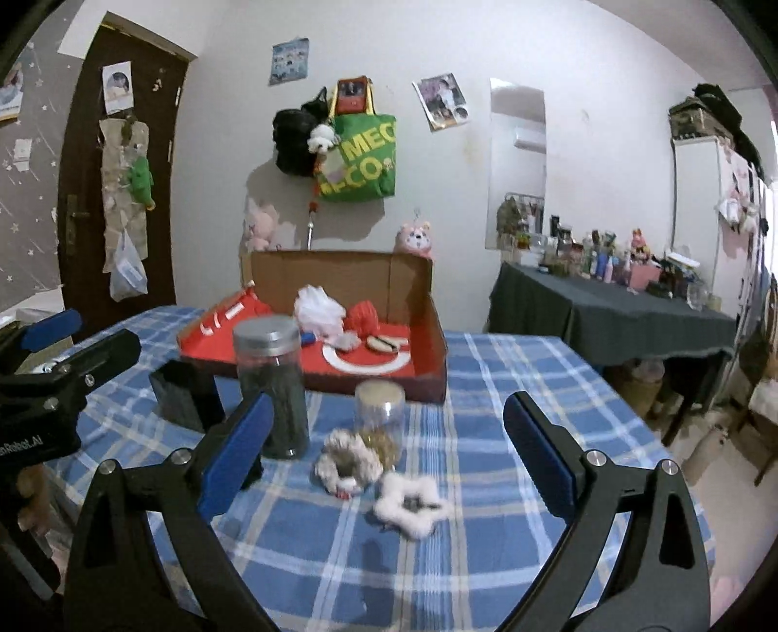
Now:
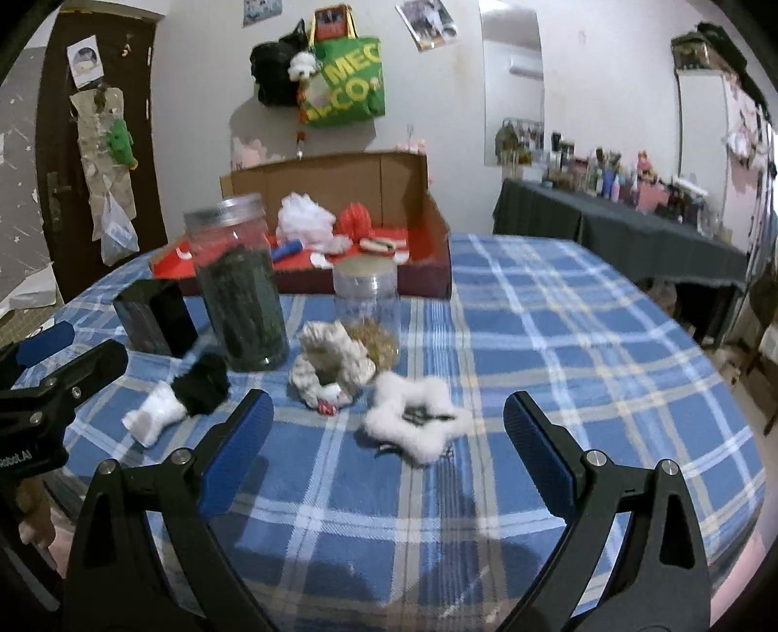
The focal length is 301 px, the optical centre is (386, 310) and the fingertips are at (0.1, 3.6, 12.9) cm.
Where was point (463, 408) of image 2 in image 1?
[447, 500]
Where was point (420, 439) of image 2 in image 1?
[414, 521]
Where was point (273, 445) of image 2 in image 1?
[301, 518]
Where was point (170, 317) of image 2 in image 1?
[199, 391]
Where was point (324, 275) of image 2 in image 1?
[340, 381]
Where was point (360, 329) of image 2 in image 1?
[372, 436]
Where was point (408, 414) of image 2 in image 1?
[405, 503]
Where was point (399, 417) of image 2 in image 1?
[399, 505]
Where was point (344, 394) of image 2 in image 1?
[358, 486]
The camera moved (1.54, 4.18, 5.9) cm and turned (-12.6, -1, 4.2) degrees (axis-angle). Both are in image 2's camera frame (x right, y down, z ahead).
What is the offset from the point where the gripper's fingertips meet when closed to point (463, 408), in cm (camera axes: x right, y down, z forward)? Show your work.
Same point in image 1: (447, 500)
Lens distortion: too large to triangulate
Depth: about 16.9 cm
Right of the camera: about 4.6 cm
Down from the camera: about 5.9 cm
Offset = (right, down, depth) - fingertips = (4.6, 5.9, 16.9) - (0.1, 3.6, 12.9) = (4.5, 2.3, 4.0) cm
Between the fingers? no
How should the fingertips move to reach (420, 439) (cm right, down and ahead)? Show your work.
Same point in image 1: (414, 521)
Lens distortion: too large to triangulate
Depth: about 14.7 cm
Right of the camera: about 1.8 cm
Down from the camera: about 6.8 cm
Offset = (right, down, depth) - fingertips = (1.8, 6.8, 14.7) - (0.1, 3.6, 12.9) = (1.7, 3.2, 1.8) cm
Between the fingers? no
